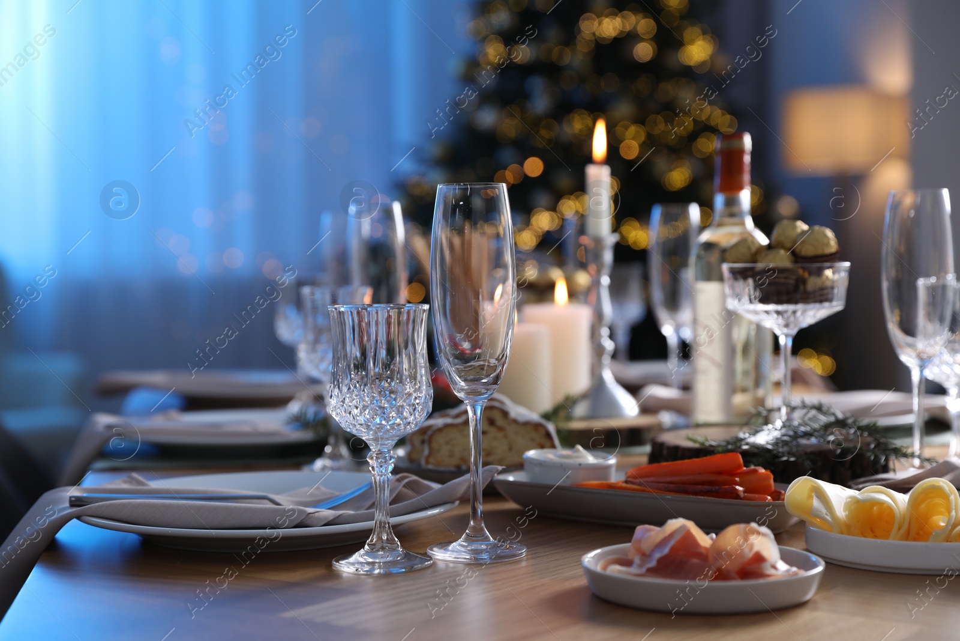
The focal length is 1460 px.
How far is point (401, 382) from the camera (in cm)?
98.0
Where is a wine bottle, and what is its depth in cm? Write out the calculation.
Location: (713, 323)
Opposite edges: (725, 421), (728, 136)
Apparent size = √((728 - 725)² + (421 - 136)²) = 285 px
Physical size ≈ 27.8 cm
Distance = focal length · physical size / apparent size = 1460 · 27.8 / 285 = 142.4 cm
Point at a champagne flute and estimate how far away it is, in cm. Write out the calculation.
Location: (473, 330)
Opposite edges: (470, 182), (476, 560)
Apparent size = √((476 - 470)² + (560 - 182)²) = 378 px
Physical size ≈ 25.5 cm
Distance = focal length · physical size / apparent size = 1460 · 25.5 / 378 = 98.5 cm
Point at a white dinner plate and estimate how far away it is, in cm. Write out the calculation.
Location: (249, 536)
Opposite edges: (80, 519), (454, 501)
Apparent size = √((454 - 80)² + (519 - 501)²) = 374 px
Physical size ≈ 25.9 cm
Distance = focal length · physical size / apparent size = 1460 · 25.9 / 374 = 101.1 cm
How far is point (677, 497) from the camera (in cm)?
102.2
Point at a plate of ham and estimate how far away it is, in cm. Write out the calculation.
Location: (704, 571)
Opposite edges: (585, 569), (823, 573)
Apparent size = √((823 - 585)² + (573 - 569)²) = 238 px
Physical size ≈ 13.9 cm
Distance = focal length · physical size / apparent size = 1460 · 13.9 / 238 = 85.3 cm
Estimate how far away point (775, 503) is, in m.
0.999
